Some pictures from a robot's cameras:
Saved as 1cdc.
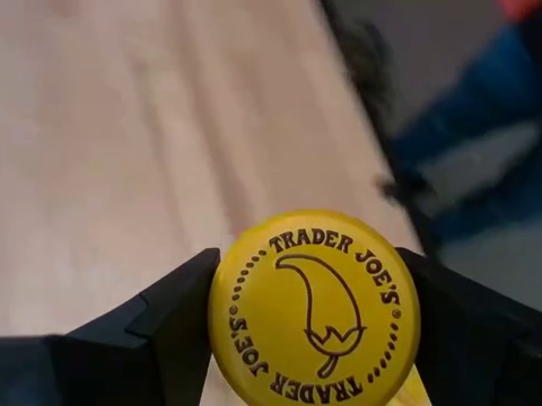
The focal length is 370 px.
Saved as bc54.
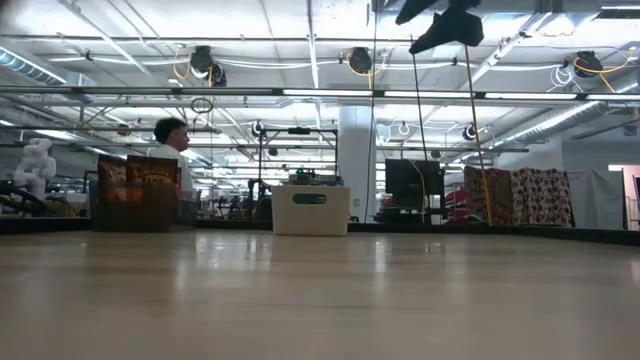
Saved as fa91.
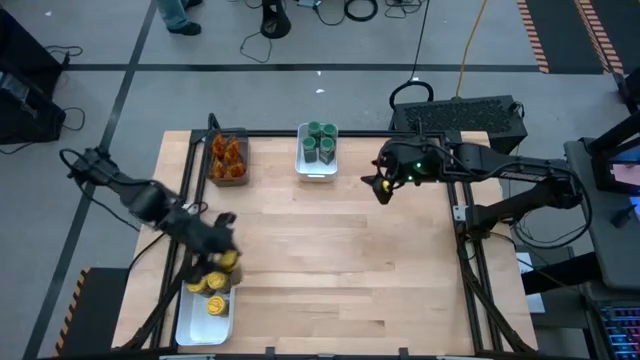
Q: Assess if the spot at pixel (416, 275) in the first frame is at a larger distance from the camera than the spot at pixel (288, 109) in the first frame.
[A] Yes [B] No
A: [B]
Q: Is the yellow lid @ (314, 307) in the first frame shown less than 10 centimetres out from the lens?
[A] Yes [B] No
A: [A]
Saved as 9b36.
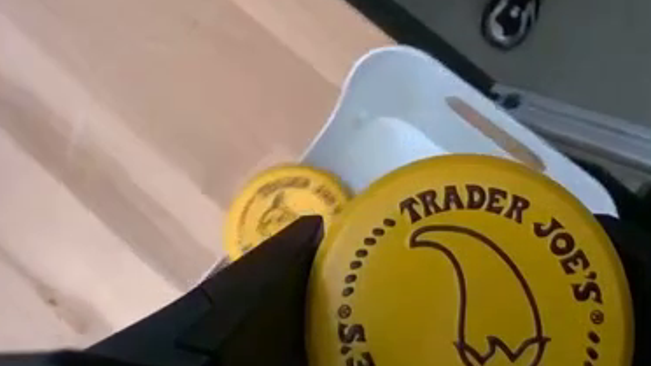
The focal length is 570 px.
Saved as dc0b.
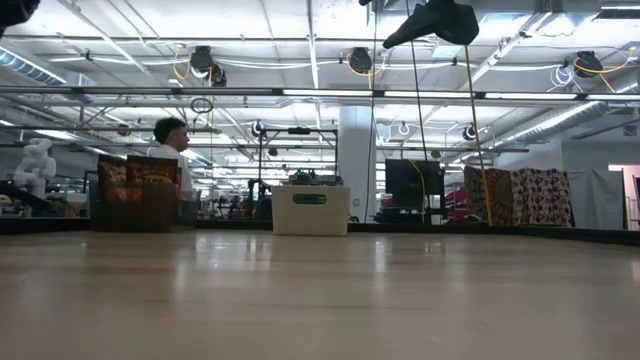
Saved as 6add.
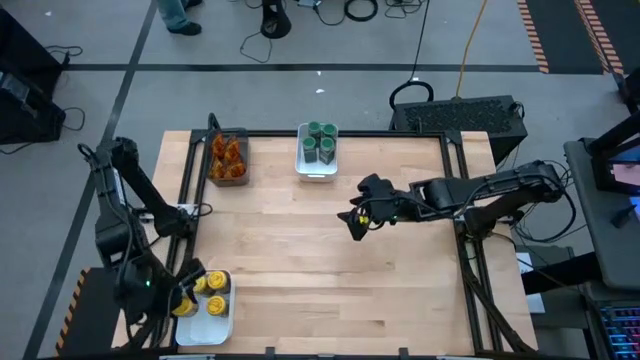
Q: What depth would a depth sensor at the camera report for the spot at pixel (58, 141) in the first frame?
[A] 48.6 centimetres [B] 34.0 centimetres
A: [B]
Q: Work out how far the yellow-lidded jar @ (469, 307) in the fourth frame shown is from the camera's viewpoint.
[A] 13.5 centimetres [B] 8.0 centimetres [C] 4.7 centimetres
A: [B]
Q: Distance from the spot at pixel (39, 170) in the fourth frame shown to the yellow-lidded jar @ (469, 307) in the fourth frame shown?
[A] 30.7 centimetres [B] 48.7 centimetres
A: [A]
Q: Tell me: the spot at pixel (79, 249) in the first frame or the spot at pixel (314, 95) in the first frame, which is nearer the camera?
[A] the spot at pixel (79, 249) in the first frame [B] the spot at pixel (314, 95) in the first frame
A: [A]
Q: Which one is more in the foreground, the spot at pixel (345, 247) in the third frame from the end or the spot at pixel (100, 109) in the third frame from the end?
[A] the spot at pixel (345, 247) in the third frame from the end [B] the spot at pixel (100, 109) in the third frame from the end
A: [A]
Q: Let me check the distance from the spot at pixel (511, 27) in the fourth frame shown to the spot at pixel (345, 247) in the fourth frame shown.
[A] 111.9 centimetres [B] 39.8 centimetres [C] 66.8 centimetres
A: [A]
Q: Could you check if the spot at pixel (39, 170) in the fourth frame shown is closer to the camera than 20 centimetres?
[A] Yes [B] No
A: [B]
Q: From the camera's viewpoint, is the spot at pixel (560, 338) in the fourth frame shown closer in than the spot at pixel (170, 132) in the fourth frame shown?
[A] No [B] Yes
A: [B]
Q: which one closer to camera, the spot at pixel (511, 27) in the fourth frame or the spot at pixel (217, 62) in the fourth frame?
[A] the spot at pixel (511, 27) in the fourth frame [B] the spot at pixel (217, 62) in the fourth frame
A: [B]
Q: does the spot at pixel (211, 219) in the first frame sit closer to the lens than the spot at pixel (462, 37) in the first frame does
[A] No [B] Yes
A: [B]
